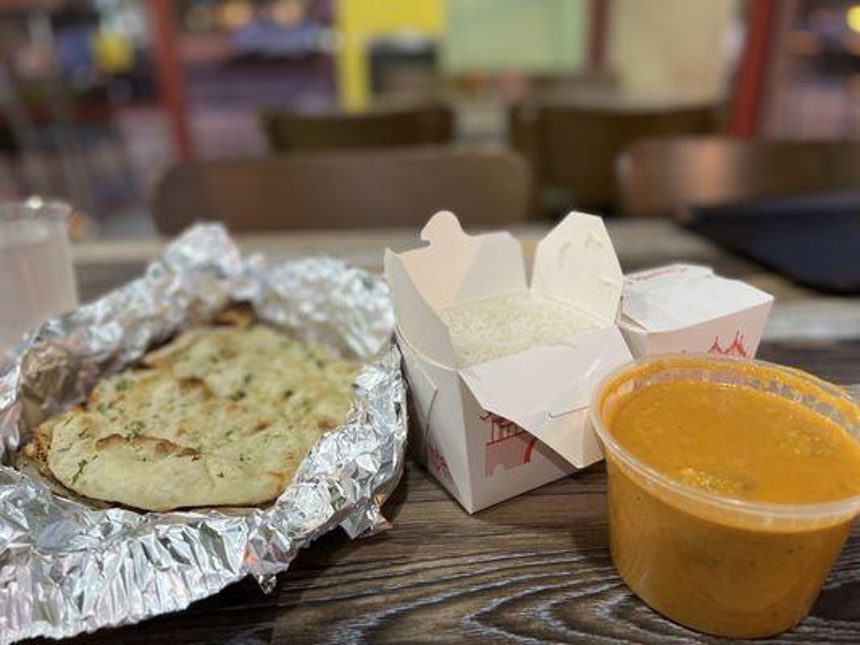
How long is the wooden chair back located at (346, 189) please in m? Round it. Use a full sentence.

Tip to tip, the wooden chair back located at (346, 189) measures about 0.41 m.

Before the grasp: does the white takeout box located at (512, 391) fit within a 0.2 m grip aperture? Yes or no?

yes

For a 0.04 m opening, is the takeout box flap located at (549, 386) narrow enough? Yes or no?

no

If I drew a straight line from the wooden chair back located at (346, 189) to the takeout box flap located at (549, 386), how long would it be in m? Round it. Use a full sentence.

In the real scene, the wooden chair back located at (346, 189) and the takeout box flap located at (549, 386) are separated by 0.60 m, point to point.

